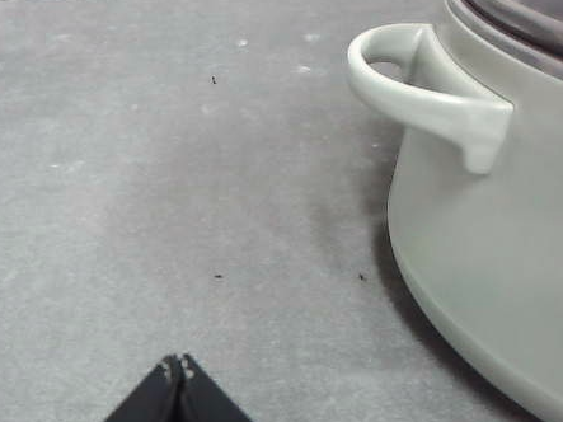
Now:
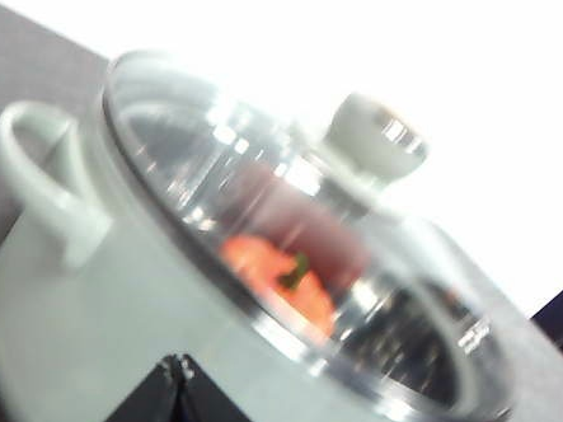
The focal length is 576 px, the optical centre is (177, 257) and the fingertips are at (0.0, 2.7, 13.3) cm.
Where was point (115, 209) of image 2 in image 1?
[510, 90]
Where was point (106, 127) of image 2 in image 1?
[465, 8]
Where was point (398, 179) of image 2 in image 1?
out of view
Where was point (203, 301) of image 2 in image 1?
out of view
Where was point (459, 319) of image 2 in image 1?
out of view
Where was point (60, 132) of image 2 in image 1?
[416, 39]
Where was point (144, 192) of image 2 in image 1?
[543, 54]
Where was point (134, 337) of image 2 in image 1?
out of view
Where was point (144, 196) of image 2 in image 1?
[544, 58]
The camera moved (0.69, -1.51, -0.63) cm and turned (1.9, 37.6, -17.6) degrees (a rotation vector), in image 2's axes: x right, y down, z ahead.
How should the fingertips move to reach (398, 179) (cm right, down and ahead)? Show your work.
In image 1: out of view, so can't triangulate
Depth ≈ 25.3 cm
Right of the camera = (x − centre x) × depth / focal length = (398 − 177) × 25.3 / 576 = 9.7 cm
Down from the camera = (y − centre y) × depth / focal length = (179 − 257) × 25.3 / 576 = -3.4 cm
From the fingertips = (right, down, depth) − fingertips = (9.7, -3.4, 25.3) − (0.0, 2.7, 13.3) = (9.7, -6.1, 12.0) cm
Is that point where the fingertips would close? no
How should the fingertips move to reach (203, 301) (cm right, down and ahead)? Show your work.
In image 1: out of view, so can't triangulate
Depth ≈ 19.2 cm
Right of the camera = (x − centre x) × depth / focal length = (203 − 177) × 19.2 / 576 = 0.9 cm
Down from the camera = (y − centre y) × depth / focal length = (301 − 257) × 19.2 / 576 = 1.5 cm
From the fingertips = (right, down, depth) − fingertips = (0.9, 1.5, 19.2) − (0.0, 2.7, 13.3) = (0.9, -1.2, 5.9) cm
Is that point where the fingertips would close? no
